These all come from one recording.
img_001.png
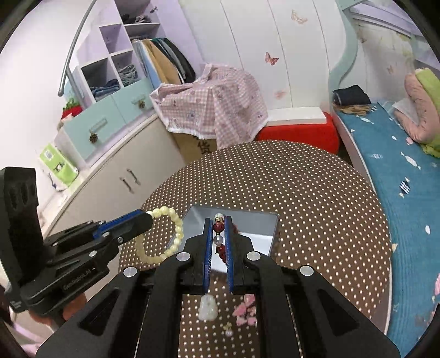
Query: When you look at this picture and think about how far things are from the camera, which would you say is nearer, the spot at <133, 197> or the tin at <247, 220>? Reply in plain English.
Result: I'd say the tin at <247, 220>.
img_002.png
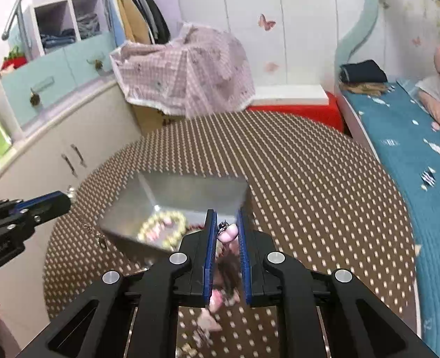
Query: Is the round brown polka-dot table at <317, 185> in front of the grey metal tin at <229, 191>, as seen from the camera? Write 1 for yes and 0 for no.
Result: 0
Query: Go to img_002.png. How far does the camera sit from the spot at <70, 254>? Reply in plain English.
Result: Around 26.0 cm.
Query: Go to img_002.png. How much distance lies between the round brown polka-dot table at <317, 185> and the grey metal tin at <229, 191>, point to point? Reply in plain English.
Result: Estimated: 13.4 cm.
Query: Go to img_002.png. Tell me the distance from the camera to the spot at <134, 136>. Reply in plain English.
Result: Approximately 120.7 cm.
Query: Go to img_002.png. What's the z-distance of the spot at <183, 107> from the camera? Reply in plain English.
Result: 97.5 cm or so.
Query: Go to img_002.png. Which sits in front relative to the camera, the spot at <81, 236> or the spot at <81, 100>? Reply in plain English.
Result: Pretty sure it's the spot at <81, 236>.
